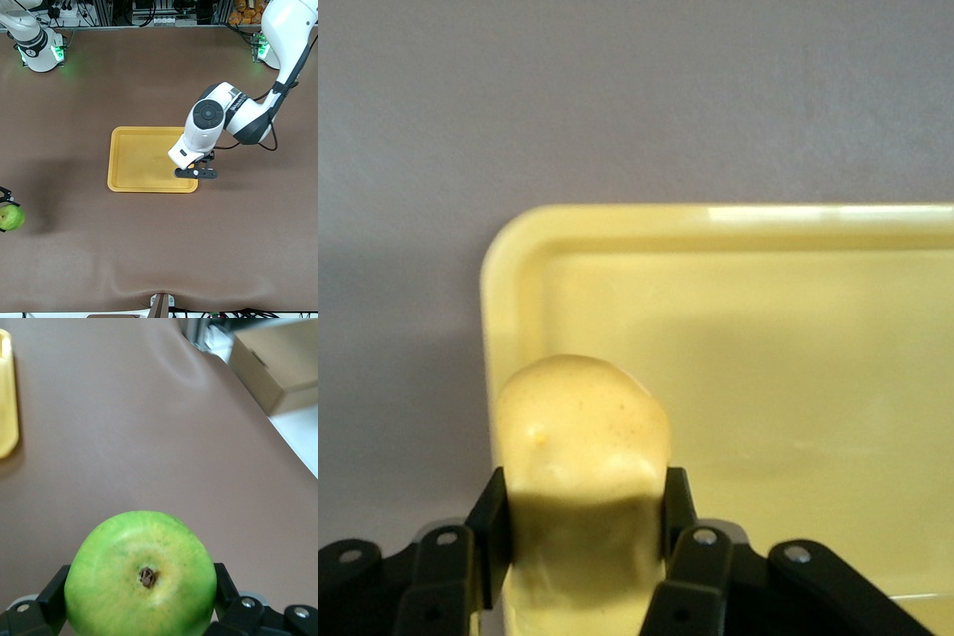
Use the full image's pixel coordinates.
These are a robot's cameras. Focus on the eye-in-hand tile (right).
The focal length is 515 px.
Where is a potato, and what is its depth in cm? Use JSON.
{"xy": [581, 444], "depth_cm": 14.1}
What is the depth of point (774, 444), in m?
0.291
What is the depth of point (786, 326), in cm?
27.7
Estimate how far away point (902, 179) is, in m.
0.266
